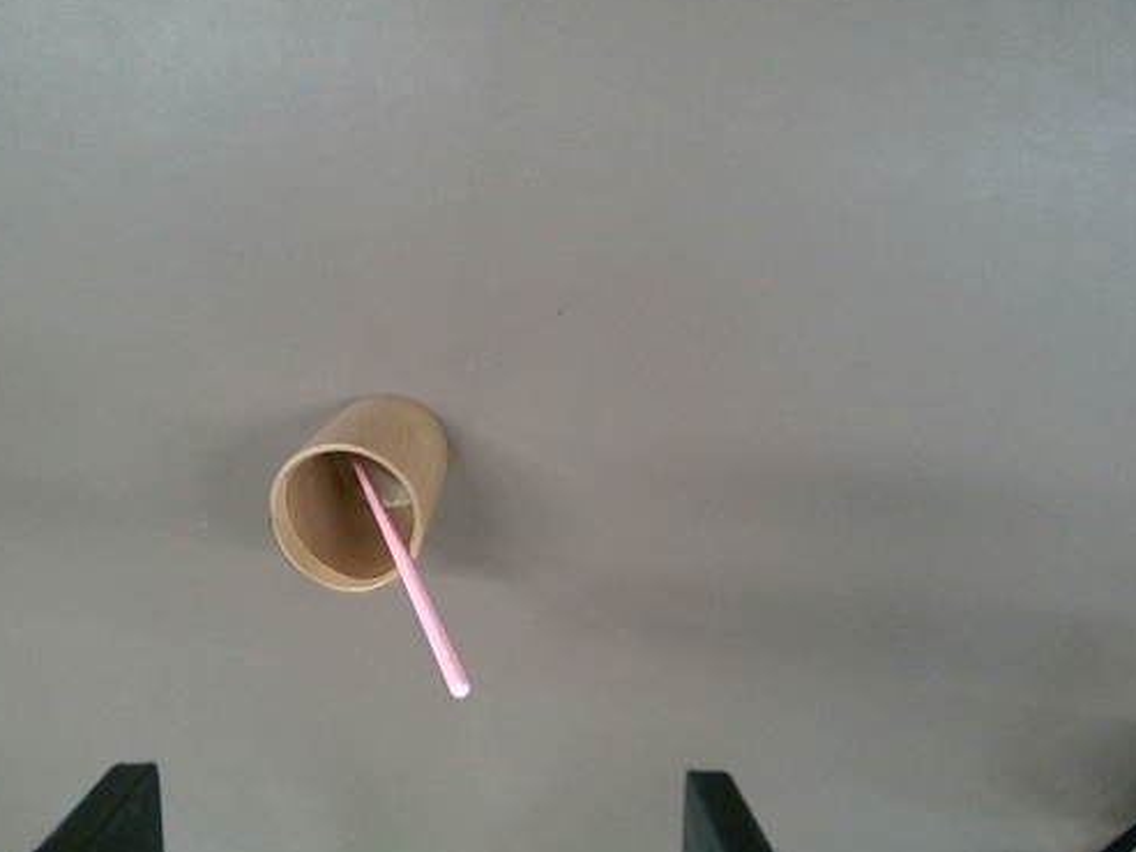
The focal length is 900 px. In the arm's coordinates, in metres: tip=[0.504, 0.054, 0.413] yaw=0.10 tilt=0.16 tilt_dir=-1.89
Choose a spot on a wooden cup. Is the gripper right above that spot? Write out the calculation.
Wooden cup: pixel (328, 533)
Spot straight below the gripper: (507, 391)
Gap right in the image ~ -0.101 m
Gap up in the image ~ -0.068 m
Image right, in the arm's axes = (cos(yaw), sin(yaw)) = (cos(0.10), sin(0.10)) = (0.995, 0.100)
Image up, in the arm's axes = (-sin(yaw), cos(yaw)) = (-0.100, 0.995)
Move = gap right * image right + gap up * image up = -0.101 * (0.995, 0.100) + (-0.068) * (-0.100, 0.995) = (-0.094, -0.078) m
Target = tip + move = (0.504, 0.054) + (-0.094, -0.078) = (0.410, -0.024) m
Length of the move = sqrt((-0.094)**2 + (-0.078)**2) = 0.122 m
Lined up (within 0.02 m)? 0.122 >= 0.02, so no
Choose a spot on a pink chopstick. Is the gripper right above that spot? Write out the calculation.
Pink chopstick: pixel (450, 668)
Spot straight below the gripper: (507, 391)
Gap right in the image ~ -0.020 m
Gap up in the image ~ -0.090 m
Image right, in the arm's axes = (cos(yaw), sin(yaw)) = (cos(0.10), sin(0.10)) = (0.995, 0.100)
Image up, in the arm's axes = (-sin(yaw), cos(yaw)) = (-0.100, 0.995)
Move = gap right * image right + gap up * image up = -0.020 * (0.995, 0.100) + (-0.090) * (-0.100, 0.995) = (-0.011, -0.092) m
Target = tip + move = (0.504, 0.054) + (-0.011, -0.092) = (0.493, -0.038) m
Length of the move = sqrt((-0.011)**2 + (-0.092)**2) = 0.093 m
Lined up (within 0.02 m)? 0.093 >= 0.02, so no
